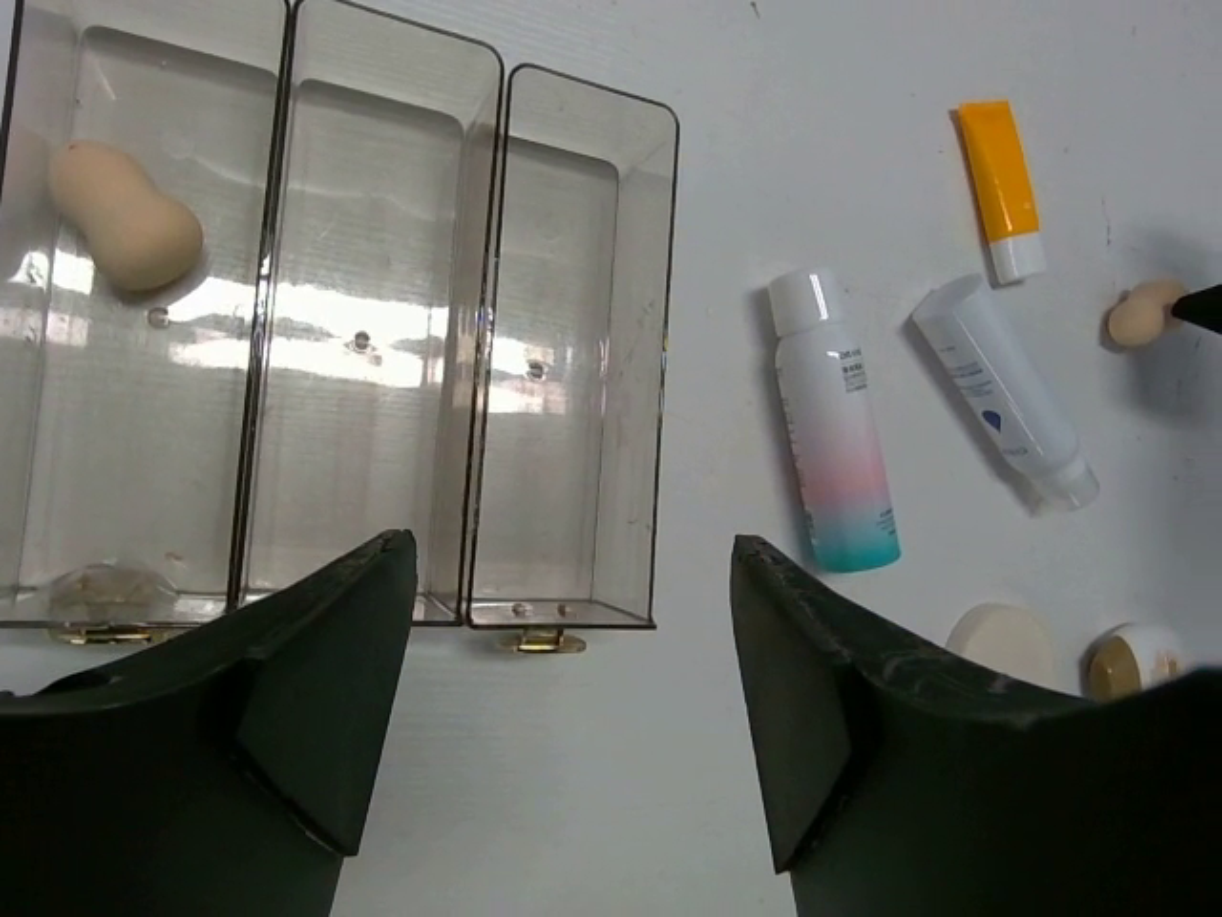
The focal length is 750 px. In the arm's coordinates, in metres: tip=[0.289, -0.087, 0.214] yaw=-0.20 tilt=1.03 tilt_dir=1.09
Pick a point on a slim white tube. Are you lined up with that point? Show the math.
Slim white tube: at (969, 333)
Going straight down, the gripper lands at: (392, 537)
Gap right in the image ≈ 0.311 m
Gap up in the image ≈ 0.117 m
Image right, in the arm's axes = (cos(yaw), sin(yaw)) = (cos(-0.20), sin(-0.20)) = (0.980, -0.199)
Image up, in the arm's axes = (-sin(yaw), cos(yaw)) = (0.199, 0.980)
Move = gap right × image right + gap up × image up = 0.311 × (0.980, -0.199) + 0.117 × (0.199, 0.980) = (0.328, 0.053) m
New position = tip + move = (0.289, -0.087) + (0.328, 0.053) = (0.617, -0.034) m
Length of the move = √(0.328² + 0.053²) = 0.332 m
Lined up (within 0.02 m)? 0.332 ≥ 0.02, so no
